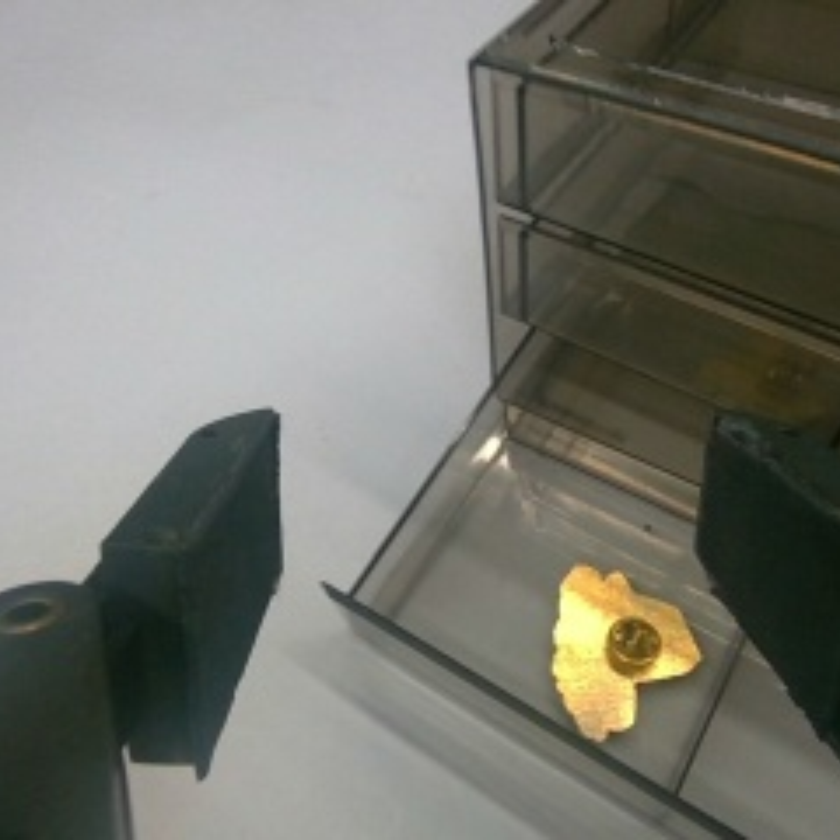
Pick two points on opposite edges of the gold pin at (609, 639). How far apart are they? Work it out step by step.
True span ≈ 3.1 cm
Endpoints: (556, 688), (655, 599)
Span in pixels = √((655 − 556)² + (688 − 599)²) = 133 px
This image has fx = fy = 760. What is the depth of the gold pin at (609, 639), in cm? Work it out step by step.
Distance from the camera = focal length × true span ÷ span in pixels = 760 × 3.1 ÷ 133 = 17.7 cm
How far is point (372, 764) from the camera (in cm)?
16.7
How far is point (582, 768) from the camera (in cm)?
15.5
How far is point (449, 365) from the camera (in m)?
0.229
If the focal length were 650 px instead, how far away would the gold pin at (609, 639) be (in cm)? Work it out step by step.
Distance from the camera = focal length × true span ÷ span in pixels = 650 × 3.1 ÷ 133 = 15.2 cm
